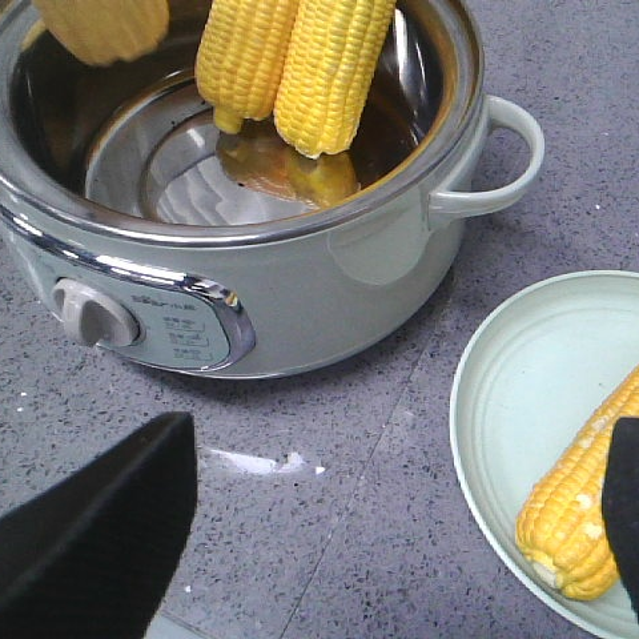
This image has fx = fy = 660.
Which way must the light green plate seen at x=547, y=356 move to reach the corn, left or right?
left

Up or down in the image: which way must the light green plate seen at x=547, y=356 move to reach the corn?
up

